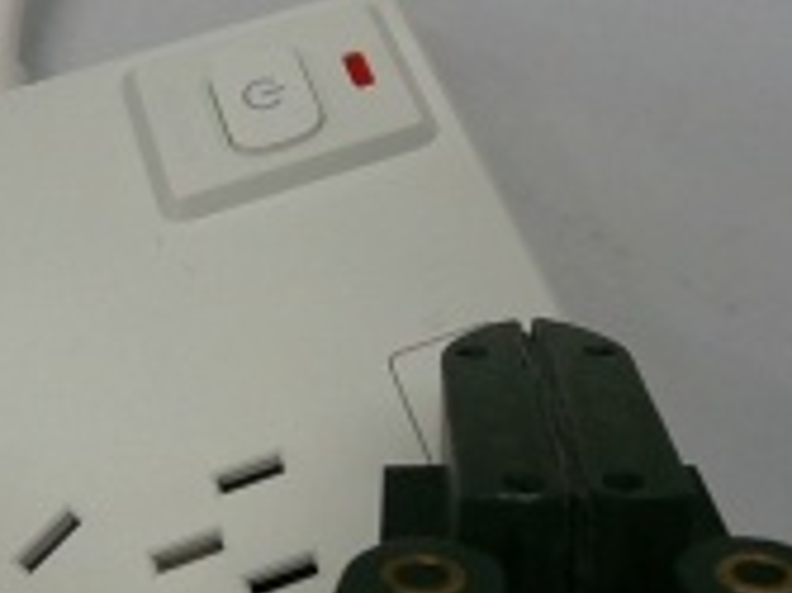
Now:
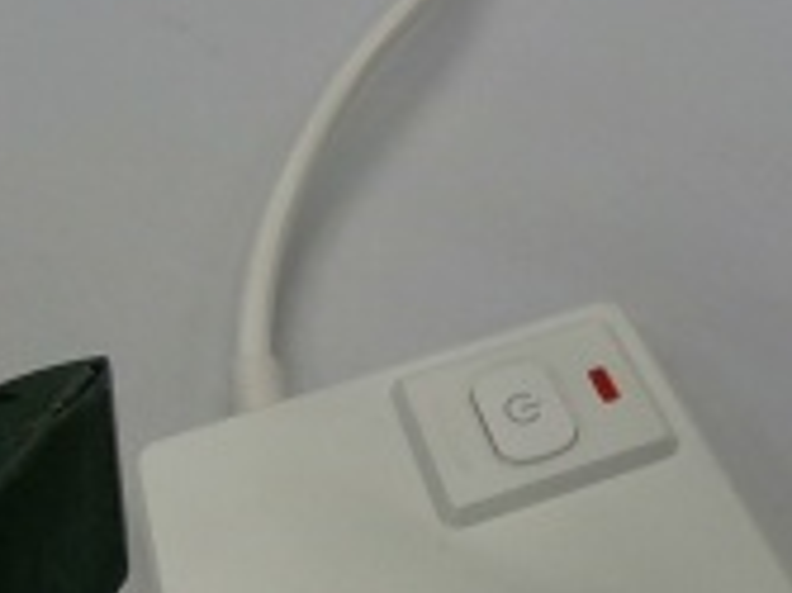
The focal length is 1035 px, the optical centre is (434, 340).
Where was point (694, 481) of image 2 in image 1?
[448, 168]
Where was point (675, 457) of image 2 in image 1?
[431, 145]
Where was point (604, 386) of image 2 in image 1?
[359, 71]
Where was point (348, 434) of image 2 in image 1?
[69, 125]
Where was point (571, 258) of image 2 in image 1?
out of view
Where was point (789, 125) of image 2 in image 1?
out of view
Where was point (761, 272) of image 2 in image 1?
out of view
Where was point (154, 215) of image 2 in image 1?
out of view
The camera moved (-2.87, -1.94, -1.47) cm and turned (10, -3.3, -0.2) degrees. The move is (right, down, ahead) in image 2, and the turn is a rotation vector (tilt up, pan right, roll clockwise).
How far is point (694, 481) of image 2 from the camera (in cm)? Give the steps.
Same point in image 1: (448, 168)
Lens distortion: small
Without the rotation = (448, 168) rotated by (-10, 3.3, 0.2) degrees = (508, 350)
Parallax in x = 508 - 694 = -186 px
Pixels from centre = 508 - 434 = 74 px
Depth = (focal length × move right - pixels from centre × move ahead) / parallax = (1035 × (-2.87) - 74 × (-1.47)) / (-186) = (-2970.45 - (-108.78)) / (-186) = -2861.67 / (-186) = 15.4 cm
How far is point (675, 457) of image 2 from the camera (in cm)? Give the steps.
Same point in image 1: (431, 145)
Lens distortion: small
Without the rotation = (431, 145) rotated by (-10, 3.3, 0.2) degrees = (491, 328)
Parallax in x = 491 - 675 = -184 px
Pixels from centre = 491 - 434 = 57 px
Depth = (focal length × move right - pixels from centre × move ahead) / parallax = (1035 × (-2.87) - 57 × (-1.47)) / (-184) = (-2970.45 - (-83.79)) / (-184) = -2886.66 / (-184) = 15.7 cm
